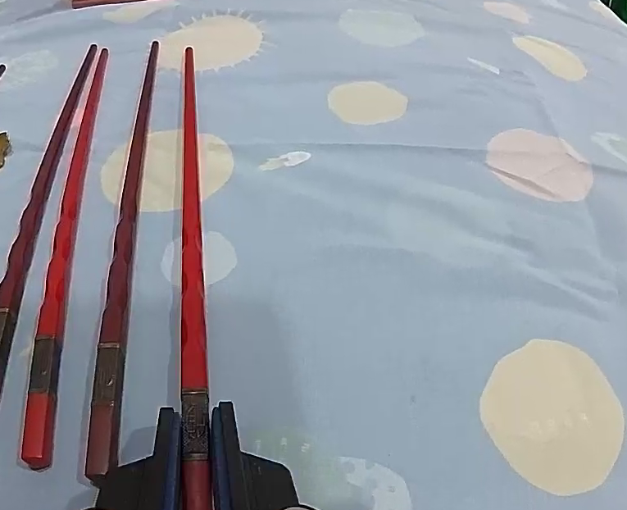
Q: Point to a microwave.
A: not in frame
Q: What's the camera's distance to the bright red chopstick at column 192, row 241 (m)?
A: 0.16m
